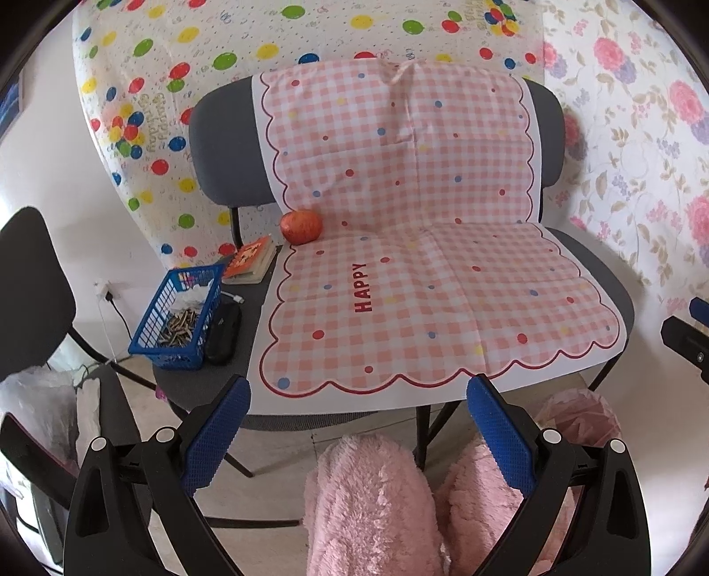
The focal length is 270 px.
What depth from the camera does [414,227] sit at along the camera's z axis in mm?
539

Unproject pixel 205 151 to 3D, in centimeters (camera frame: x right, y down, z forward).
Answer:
(-29.5, -29.3, 41.6)

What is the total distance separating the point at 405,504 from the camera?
0.226 m

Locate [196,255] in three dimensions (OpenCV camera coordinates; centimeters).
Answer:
(-44.1, -12.6, 65.5)

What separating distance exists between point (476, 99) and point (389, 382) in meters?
0.540

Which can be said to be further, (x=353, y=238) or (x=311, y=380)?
(x=353, y=238)

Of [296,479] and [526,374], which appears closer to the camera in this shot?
[526,374]

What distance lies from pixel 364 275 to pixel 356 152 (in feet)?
0.755

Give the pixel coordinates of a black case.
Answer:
[223, 330]

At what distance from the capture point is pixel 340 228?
0.553 meters

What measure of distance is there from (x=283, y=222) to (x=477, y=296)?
1.206 ft

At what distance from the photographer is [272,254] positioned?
0.489m

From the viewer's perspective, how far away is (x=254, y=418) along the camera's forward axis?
27.2cm

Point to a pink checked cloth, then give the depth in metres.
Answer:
[421, 266], 0.419 metres

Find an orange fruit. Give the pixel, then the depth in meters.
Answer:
(301, 226), 0.491 meters

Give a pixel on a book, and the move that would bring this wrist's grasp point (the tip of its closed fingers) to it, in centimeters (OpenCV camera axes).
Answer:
(250, 261), offset (-17.9, -10.2, 30.5)

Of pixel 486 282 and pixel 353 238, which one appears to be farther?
pixel 353 238

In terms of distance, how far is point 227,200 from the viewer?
0.483 m

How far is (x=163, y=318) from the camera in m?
0.328

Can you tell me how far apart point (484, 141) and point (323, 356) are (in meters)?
0.499

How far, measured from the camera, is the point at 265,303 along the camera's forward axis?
0.394 meters
